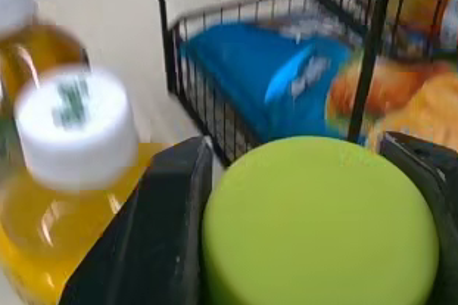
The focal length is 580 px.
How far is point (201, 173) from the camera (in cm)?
8.1
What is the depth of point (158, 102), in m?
0.377
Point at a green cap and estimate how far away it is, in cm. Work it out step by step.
Position in the image: (315, 251)
Edge pixels: (205, 271), (436, 271)
Span in the image = 436 - 205 = 231 px
Actual span ≈ 2.8 cm
Depth = focal length · actual span / span in the image = 580 · 2.8 / 231 = 7.0 cm
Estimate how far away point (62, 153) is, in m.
0.144
